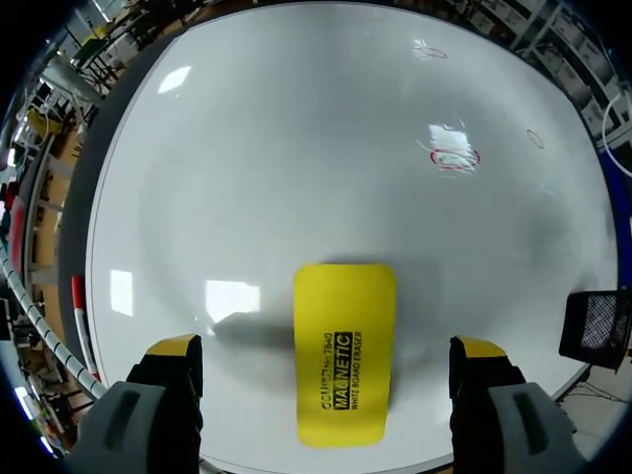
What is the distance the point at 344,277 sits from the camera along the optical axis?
0.100 metres

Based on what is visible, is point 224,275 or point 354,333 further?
point 224,275

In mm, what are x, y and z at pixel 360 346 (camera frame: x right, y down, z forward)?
(21, 51, 93)

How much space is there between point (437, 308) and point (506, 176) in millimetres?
132

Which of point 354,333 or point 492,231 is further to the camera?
point 492,231

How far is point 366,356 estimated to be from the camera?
9.2 cm

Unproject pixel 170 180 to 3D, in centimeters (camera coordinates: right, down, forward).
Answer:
(-11.5, -4.6, 14.3)

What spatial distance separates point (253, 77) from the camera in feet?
0.515

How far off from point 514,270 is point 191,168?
26.3 centimetres

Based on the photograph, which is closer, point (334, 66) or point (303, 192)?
point (303, 192)

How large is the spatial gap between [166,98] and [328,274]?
247mm

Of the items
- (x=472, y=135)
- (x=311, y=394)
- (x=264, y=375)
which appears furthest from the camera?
(x=472, y=135)

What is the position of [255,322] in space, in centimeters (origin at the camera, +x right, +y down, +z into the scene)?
(-3.7, 5.1, 12.3)

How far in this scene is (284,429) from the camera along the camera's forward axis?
0.356 feet

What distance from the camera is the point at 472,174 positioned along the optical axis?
133 millimetres

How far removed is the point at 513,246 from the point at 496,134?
109mm

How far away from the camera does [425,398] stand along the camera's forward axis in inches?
4.24

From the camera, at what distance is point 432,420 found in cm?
10.3

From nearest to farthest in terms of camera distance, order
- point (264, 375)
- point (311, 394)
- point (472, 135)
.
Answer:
point (311, 394)
point (264, 375)
point (472, 135)

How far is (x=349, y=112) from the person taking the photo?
14.5 centimetres

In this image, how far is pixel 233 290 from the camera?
0.127 metres

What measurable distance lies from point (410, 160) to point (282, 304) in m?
0.126

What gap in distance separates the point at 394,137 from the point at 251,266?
13.1cm
